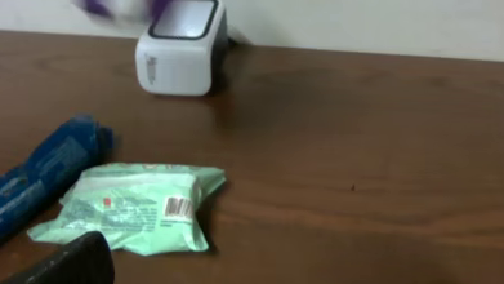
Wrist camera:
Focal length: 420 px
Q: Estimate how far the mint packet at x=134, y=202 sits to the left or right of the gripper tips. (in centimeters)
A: 13.0 centimeters to the left, more or less.
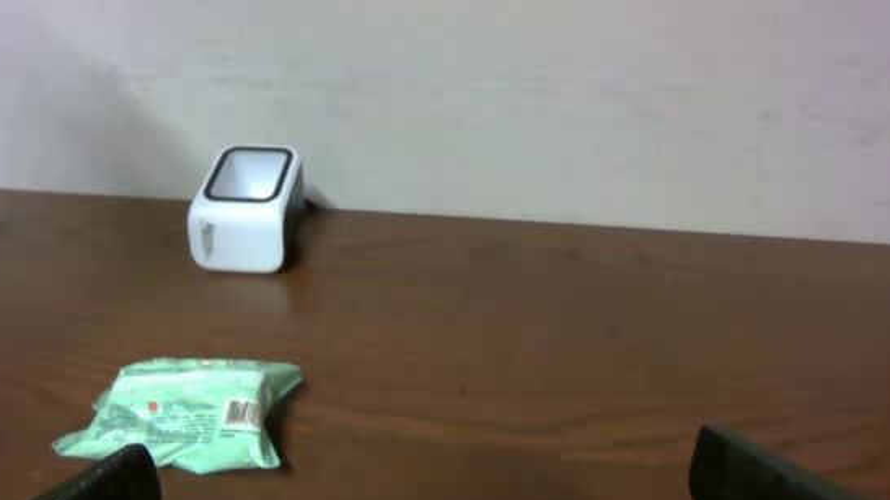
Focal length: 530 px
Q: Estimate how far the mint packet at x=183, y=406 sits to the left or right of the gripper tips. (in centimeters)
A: 13.2 centimeters to the left, more or less.
